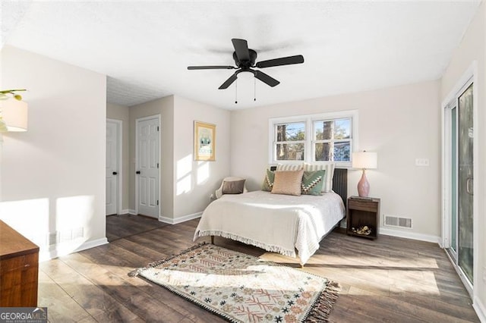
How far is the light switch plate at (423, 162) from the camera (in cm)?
348.2
